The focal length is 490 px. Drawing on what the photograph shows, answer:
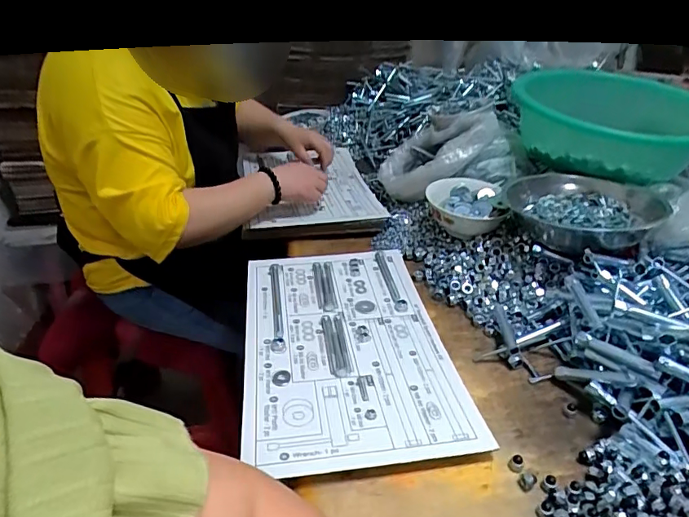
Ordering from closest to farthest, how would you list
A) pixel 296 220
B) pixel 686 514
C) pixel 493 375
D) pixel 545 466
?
pixel 686 514 → pixel 545 466 → pixel 493 375 → pixel 296 220

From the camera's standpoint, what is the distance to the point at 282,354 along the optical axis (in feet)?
1.95

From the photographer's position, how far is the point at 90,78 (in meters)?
0.65

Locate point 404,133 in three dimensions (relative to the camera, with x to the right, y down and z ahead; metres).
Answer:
(0.151, -0.317, 1.244)

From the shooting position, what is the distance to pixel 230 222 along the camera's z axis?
806 mm

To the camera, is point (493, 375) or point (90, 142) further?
point (90, 142)

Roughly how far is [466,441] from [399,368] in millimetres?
124

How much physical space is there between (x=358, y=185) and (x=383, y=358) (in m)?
0.51

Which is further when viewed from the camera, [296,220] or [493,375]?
[296,220]

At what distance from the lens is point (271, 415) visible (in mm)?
510

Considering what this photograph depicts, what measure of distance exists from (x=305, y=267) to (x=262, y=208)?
0.490 feet

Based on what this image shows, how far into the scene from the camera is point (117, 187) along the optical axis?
694 mm

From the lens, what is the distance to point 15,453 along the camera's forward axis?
18.7 centimetres

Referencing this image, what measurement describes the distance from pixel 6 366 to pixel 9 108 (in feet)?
4.73

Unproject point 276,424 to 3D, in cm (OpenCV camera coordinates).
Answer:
(-6.8, 16.8, 50.0)

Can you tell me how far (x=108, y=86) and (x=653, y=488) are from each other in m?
0.76

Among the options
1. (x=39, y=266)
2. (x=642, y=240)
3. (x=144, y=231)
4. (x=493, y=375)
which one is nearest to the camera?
(x=493, y=375)

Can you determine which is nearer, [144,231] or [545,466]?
[545,466]

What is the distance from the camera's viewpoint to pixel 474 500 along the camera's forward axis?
44.0 centimetres

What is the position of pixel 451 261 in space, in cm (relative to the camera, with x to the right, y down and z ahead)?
(16.5, 0.5, 75.6)

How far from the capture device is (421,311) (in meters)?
0.67

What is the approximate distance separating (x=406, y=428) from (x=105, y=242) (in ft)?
2.05

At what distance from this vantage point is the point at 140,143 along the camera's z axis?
699 mm
